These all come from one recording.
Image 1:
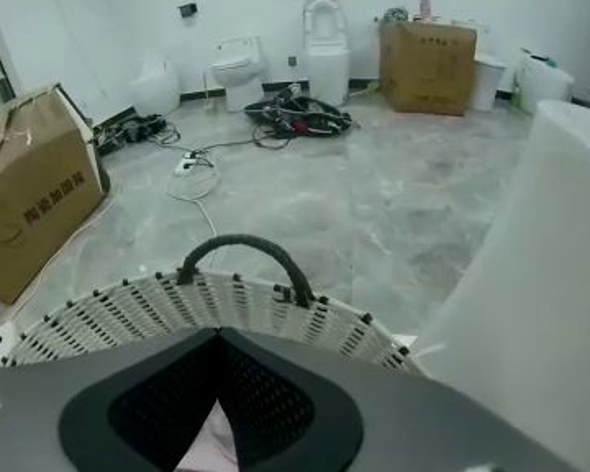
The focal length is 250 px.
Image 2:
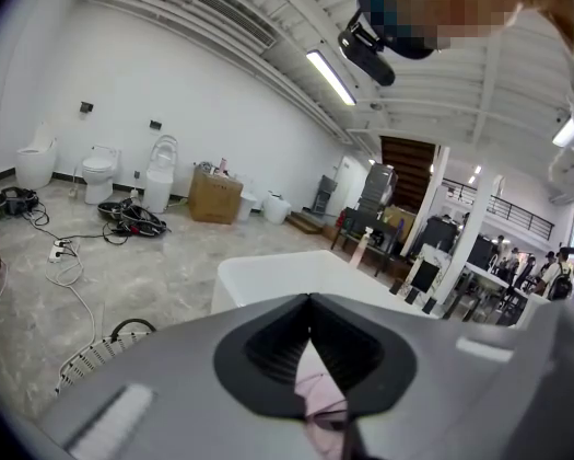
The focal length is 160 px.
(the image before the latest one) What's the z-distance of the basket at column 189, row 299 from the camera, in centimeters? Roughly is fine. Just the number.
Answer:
26
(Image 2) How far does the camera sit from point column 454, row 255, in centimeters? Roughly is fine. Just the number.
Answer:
175
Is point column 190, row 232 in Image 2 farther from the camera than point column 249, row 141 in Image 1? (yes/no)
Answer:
Yes
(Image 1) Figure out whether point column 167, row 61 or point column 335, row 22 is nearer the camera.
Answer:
point column 335, row 22
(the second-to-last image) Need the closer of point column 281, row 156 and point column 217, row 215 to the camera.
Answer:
point column 217, row 215
